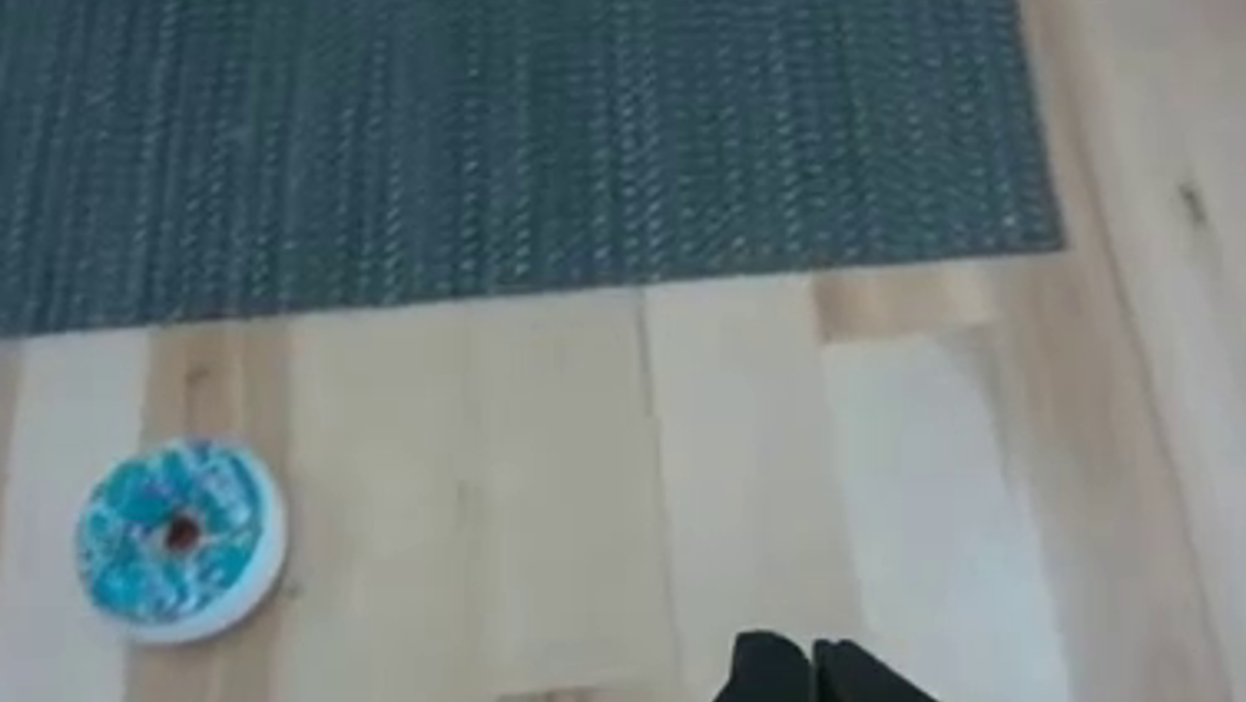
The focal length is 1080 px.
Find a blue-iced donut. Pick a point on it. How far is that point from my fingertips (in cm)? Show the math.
Where the fingertips would meet: at (809, 680), depth ≈ 10.9 cm
Blue-iced donut: at (183, 541), depth ≈ 25.0 cm
Forward = object depth − fingertip depth = 25.0 − 10.9 = 14.1 cm
Right of the fingertips ≈ -13.2 cm
Down from the fingertips ≈ -0.8 cm
Straight-line distance = √(forward² + right² + down²) = √(14.1² + (-13.2)² + (-0.8)²) = 19.3 cm
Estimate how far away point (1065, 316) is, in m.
0.272
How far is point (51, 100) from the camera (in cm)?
31.2
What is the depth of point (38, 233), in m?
0.297
